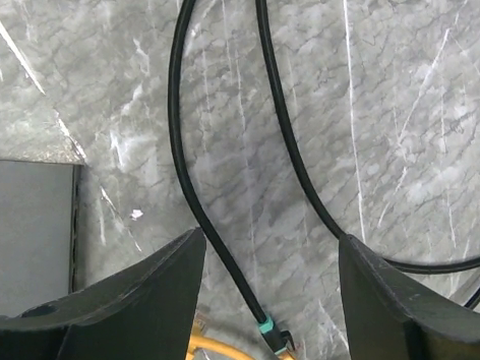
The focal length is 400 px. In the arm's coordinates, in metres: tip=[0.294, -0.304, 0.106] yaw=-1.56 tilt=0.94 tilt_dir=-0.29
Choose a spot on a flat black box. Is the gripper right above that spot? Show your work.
Flat black box: pixel (13, 237)
Going straight down, the gripper lands at: (218, 222)
Offset right in the image: about -0.098 m
Offset up in the image: about -0.004 m
Image right, in the arm's axes = (cos(yaw), sin(yaw)) = (cos(-1.56), sin(-1.56)) = (0.011, -1.000)
Image up, in the arm's axes = (-sin(yaw), cos(yaw)) = (1.000, 0.011)
Move = offset right * image right + offset up * image up = -0.098 * (0.011, -1.000) + (-0.004) * (1.000, 0.011) = (-0.005, 0.098) m
Target = tip + move = (0.294, -0.304) + (-0.005, 0.098) = (0.289, -0.206) m
Length of the move = sqrt((-0.005)^2 + 0.098^2) = 0.098 m
Lined up (within 0.02 m)? 0.098 >= 0.02, so no
